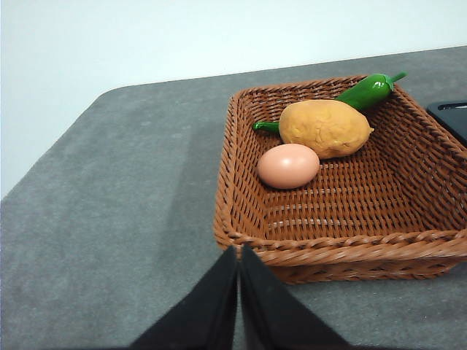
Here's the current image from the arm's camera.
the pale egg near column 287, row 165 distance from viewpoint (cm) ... 30.6
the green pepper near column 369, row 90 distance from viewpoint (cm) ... 36.7
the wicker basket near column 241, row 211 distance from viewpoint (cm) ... 25.4
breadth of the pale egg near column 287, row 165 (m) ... 0.060
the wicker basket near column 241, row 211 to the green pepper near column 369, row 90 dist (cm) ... 21.8
